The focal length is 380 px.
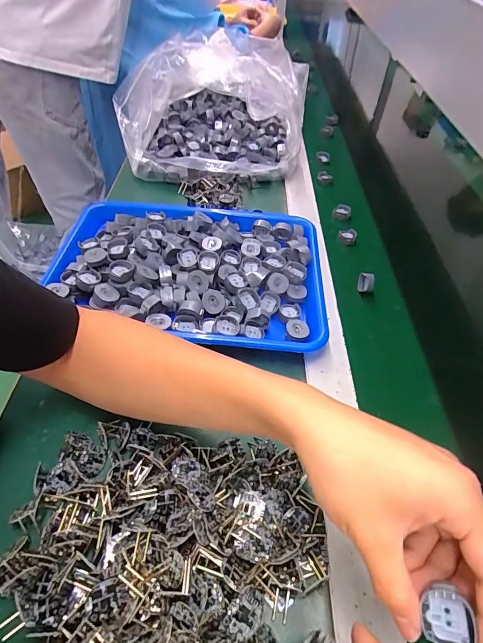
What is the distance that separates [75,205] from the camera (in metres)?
1.072

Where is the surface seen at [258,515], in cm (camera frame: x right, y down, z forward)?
(1.3, 14.9, 29.0)

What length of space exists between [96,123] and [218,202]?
0.749 m

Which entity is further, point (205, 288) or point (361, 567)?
point (205, 288)

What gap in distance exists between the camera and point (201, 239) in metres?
0.486

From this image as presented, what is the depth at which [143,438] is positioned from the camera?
0.341 meters

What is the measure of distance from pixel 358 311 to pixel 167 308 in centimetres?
25.4

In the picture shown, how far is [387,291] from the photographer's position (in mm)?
500

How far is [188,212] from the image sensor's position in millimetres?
550

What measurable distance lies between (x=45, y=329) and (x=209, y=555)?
0.209 meters

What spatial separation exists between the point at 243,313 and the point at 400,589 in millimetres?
302

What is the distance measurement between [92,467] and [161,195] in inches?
18.31

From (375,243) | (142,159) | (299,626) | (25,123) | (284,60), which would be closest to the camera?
(299,626)

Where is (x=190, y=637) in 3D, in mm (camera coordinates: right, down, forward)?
(-30, 188, 225)

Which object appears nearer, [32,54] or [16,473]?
[16,473]

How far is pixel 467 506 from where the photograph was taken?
0.181 m

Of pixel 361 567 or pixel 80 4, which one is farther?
pixel 80 4

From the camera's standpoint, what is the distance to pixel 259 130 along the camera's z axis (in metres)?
0.696

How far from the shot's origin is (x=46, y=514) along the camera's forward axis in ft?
0.992

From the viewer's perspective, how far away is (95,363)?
11.89 inches

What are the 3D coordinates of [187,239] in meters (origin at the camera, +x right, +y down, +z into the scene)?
(-0.072, -0.108, 0.499)

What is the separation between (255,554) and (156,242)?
36.4 cm

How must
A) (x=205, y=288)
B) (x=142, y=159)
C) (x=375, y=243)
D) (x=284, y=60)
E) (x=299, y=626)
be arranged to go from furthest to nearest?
(x=284, y=60) > (x=142, y=159) > (x=375, y=243) > (x=205, y=288) > (x=299, y=626)
